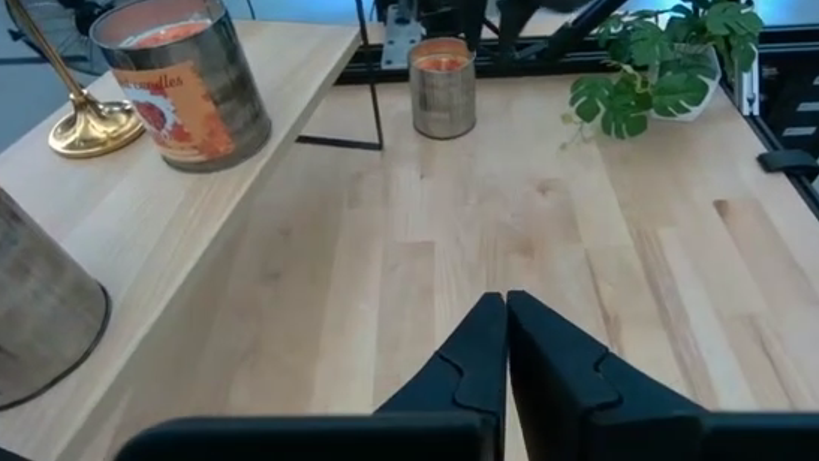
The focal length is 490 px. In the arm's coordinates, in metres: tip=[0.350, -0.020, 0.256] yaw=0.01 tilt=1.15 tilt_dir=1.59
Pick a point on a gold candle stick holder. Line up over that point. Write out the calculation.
Gold candle stick holder: at (99, 127)
Going straight down, the gripper lands: below the picture
Gap right in the picture ≈ -0.269 m
Gap up in the picture ≈ 0.229 m
Picture right, in the arm's axes = (cos(yaw), sin(yaw)) = (cos(0.01), sin(0.01)) = (1.000, 0.010)
Picture up, in the arm's axes = (-sin(yaw), cos(yaw)) = (-0.010, 1.000)
Move = gap right × picture right + gap up × picture up = -0.269 × (1.000, 0.010) + 0.229 × (-0.010, 1.000) = (-0.271, 0.226) m
New position = tip + move = (0.350, -0.020) + (-0.271, 0.226) = (0.079, 0.206) m
Length of the move = √((-0.271)² + 0.226²) = 0.353 m
Lined up before moving (within 0.02 m)? 0.353 ≥ 0.02, so no
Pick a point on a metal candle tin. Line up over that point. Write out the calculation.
Metal candle tin: at (183, 74)
Going straight down, the gripper lands: below the picture
Gap right in the picture ≈ -0.168 m
Gap up in the picture ≈ 0.193 m
Picture right, in the arm's axes = (cos(yaw), sin(yaw)) = (cos(0.01), sin(0.01)) = (1.000, 0.010)
Picture up, in the arm's axes = (-sin(yaw), cos(yaw)) = (-0.010, 1.000)
Move = gap right × picture right + gap up × picture up = -0.168 × (1.000, 0.010) + 0.193 × (-0.010, 1.000) = (-0.170, 0.191) m
New position = tip + move = (0.350, -0.020) + (-0.170, 0.191) = (0.180, 0.171) m
Length of the move = √((-0.170)² + 0.191²) = 0.256 m
Lined up before moving (within 0.02 m)? 0.256 ≥ 0.02, so no
